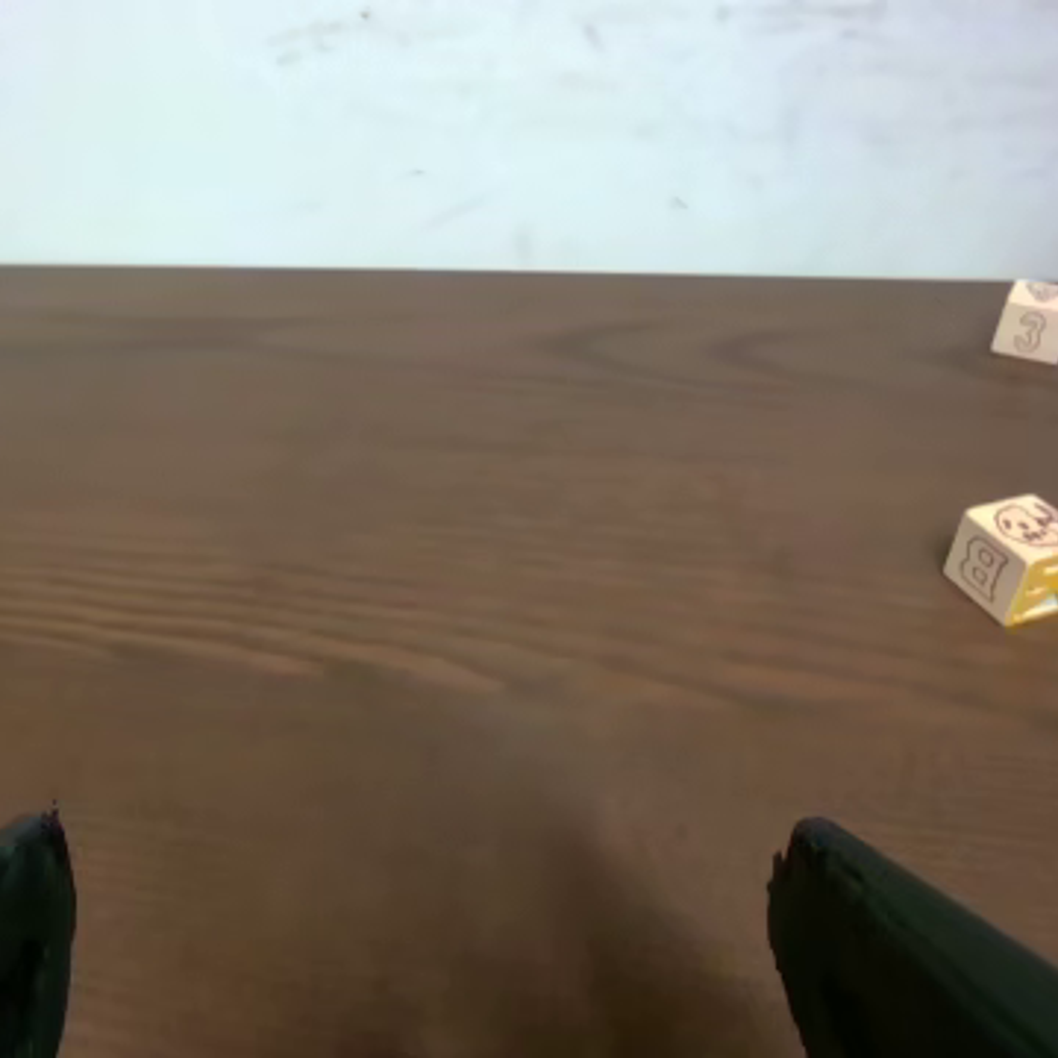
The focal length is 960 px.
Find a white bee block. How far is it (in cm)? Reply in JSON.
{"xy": [1041, 304], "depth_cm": 45.1}
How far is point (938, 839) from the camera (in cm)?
25.9
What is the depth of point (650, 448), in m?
0.423
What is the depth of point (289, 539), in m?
0.383
